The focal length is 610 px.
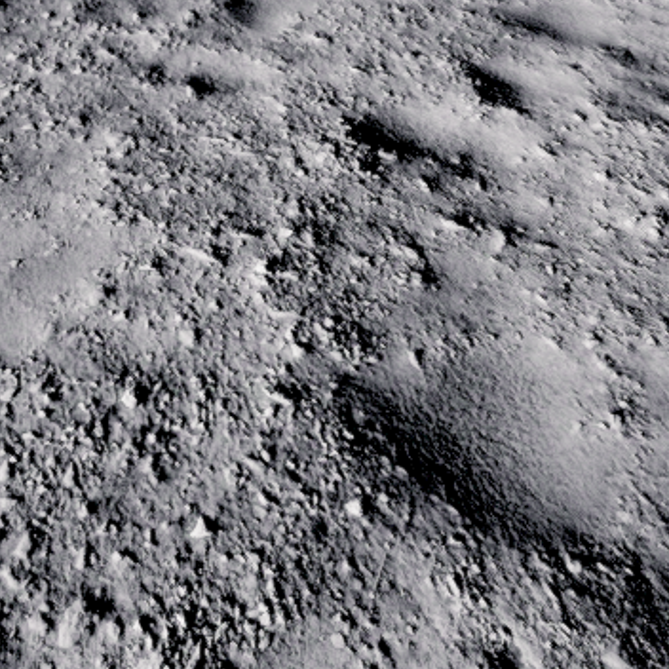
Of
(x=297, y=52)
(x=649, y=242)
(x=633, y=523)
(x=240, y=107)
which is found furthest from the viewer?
(x=297, y=52)

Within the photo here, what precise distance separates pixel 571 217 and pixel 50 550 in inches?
113

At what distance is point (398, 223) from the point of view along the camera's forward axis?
3.20 meters

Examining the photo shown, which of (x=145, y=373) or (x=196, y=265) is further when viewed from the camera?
(x=196, y=265)

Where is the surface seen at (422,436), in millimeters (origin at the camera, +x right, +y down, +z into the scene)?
(332, 372, 2299)

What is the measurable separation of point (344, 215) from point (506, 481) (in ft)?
5.43

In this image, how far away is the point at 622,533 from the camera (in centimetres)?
206

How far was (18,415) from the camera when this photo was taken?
231 centimetres

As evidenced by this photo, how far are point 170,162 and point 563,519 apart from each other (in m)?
2.79

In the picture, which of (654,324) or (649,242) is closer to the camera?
(654,324)

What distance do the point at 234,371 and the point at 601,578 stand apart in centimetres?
149

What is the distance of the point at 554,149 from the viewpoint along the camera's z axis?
369 centimetres

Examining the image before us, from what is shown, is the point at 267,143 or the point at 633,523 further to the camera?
the point at 267,143

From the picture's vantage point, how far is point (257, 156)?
3600 millimetres

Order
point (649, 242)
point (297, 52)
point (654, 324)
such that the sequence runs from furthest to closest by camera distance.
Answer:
point (297, 52)
point (649, 242)
point (654, 324)

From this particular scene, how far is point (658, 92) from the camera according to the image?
4.17 meters

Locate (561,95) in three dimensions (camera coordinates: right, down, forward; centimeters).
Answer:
(158, -167, 411)

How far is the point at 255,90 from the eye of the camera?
410 cm

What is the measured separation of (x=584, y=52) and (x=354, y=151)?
2288mm

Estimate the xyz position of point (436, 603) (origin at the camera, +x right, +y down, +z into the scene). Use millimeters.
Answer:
(310, 809, 1897)

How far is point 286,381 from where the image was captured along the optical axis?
246 cm

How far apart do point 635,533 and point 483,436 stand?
58 cm

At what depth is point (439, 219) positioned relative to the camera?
3229 millimetres
